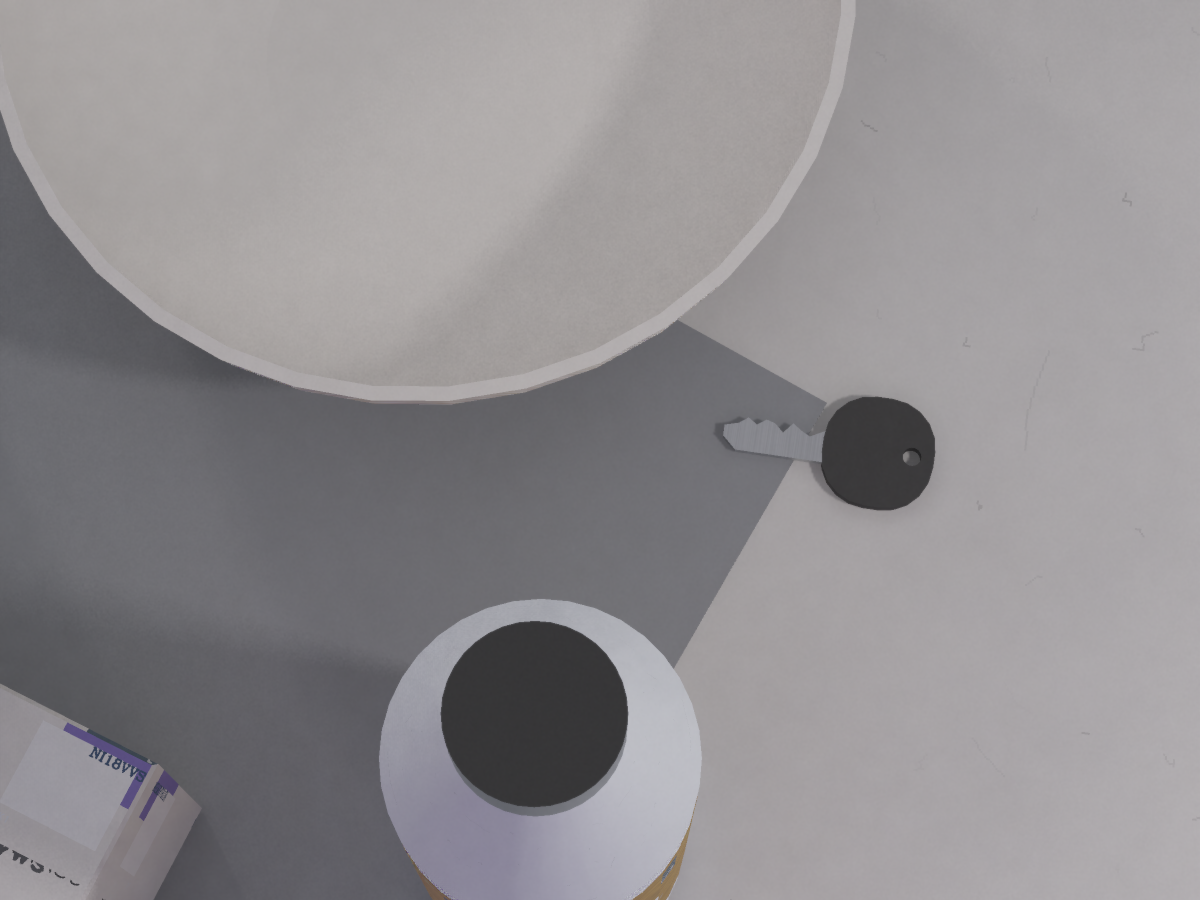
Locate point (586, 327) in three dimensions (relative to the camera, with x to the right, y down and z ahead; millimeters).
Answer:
(-3, -26, 717)

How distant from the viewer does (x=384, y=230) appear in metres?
0.745

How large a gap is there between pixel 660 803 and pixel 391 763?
48mm

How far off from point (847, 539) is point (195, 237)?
0.155 meters

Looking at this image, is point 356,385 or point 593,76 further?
point 593,76

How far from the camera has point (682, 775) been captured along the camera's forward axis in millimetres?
589

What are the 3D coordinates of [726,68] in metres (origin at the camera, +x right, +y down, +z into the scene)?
(0.028, -0.083, 0.741)

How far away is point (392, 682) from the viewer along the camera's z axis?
728mm

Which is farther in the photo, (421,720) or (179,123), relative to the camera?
(179,123)

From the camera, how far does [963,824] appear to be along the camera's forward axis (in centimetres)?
72.2

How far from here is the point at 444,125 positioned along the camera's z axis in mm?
751

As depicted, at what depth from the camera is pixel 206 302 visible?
71.7 centimetres

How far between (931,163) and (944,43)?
0.092 ft

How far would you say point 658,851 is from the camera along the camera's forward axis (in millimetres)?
590

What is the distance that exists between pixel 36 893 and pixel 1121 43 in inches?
12.05

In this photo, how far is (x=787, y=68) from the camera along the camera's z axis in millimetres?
727

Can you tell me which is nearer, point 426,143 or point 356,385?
point 356,385

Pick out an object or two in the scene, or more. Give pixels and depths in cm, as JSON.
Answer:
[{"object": "bottle", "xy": [542, 758], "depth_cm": 54.2}]
